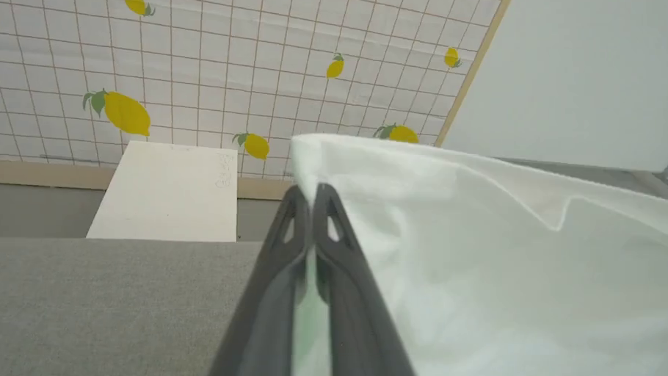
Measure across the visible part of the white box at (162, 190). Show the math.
True size ≈ 22.6 cm
Opposite edges: (107, 189), (236, 193)
Size in pixels = √((236 - 107)² + (193 - 189)²) = 129 px
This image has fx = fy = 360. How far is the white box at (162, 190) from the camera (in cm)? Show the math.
Distance = focal length × true size / size in pixels = 360 × 22.6 / 129 = 63.1 cm
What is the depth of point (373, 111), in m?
0.79
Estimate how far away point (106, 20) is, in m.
0.60
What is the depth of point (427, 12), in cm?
67.4
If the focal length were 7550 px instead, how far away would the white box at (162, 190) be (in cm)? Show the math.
Distance = focal length × true size / size in pixels = 7550 × 22.6 / 129 = 1322.7 cm
